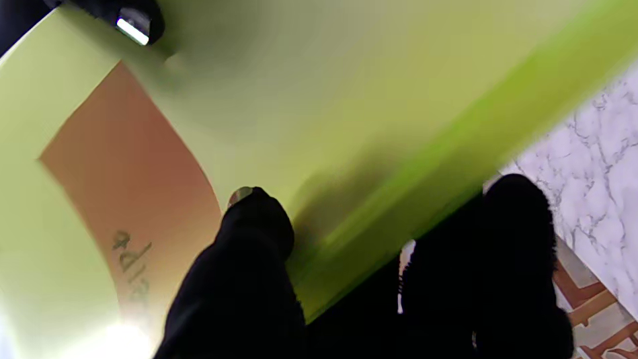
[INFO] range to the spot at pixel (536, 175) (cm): 42.2
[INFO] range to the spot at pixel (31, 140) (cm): 18.1
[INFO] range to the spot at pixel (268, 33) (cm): 16.0
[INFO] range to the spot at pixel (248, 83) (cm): 16.5
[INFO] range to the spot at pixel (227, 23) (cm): 16.7
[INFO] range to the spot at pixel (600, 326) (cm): 44.9
